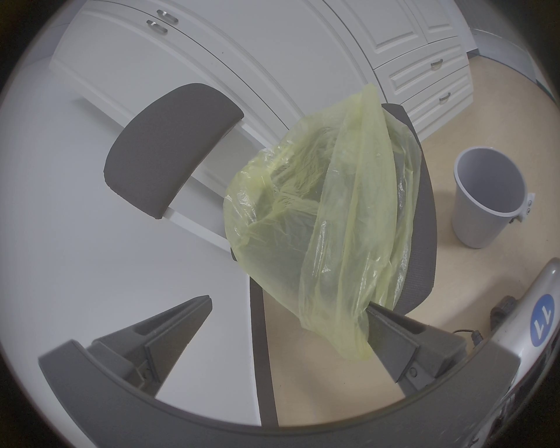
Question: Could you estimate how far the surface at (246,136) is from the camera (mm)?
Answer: Roughly 433 millimeters.

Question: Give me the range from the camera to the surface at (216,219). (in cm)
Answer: Roughly 83.2 centimeters.

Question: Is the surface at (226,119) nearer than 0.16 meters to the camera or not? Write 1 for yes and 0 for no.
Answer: 0

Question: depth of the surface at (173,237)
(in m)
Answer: Roughly 0.566 meters.

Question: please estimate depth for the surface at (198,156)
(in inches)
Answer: Roughly 12.2 inches.

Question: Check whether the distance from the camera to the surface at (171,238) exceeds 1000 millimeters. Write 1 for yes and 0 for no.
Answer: 0

